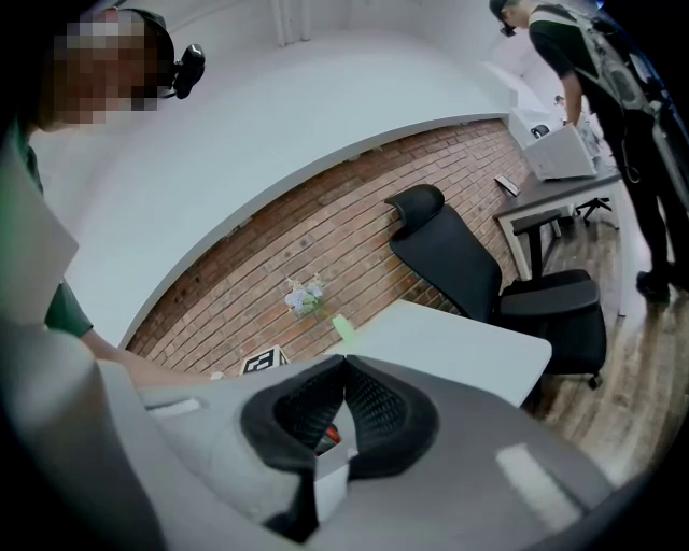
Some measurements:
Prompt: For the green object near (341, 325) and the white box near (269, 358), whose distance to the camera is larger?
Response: The green object

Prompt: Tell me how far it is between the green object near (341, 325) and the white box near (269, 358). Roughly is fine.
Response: 41 centimetres

